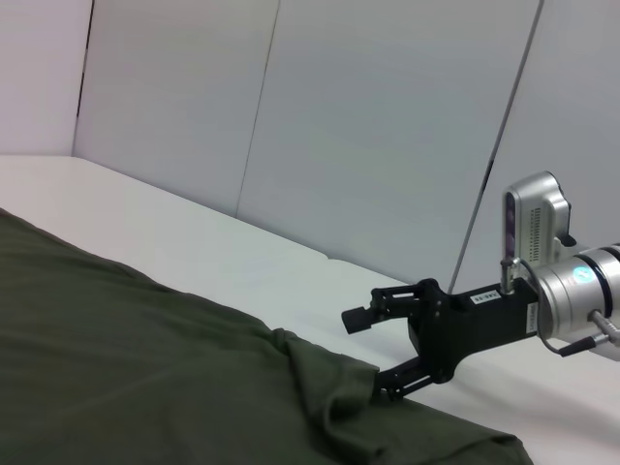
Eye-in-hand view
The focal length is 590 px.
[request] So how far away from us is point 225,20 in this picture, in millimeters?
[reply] 972 mm
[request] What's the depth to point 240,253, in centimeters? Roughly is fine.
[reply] 82 cm
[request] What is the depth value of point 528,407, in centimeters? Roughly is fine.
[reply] 57 cm
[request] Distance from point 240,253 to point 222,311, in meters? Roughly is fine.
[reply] 0.23 m
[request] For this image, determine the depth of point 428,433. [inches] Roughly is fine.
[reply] 18 in
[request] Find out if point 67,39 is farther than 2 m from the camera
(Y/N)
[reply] N
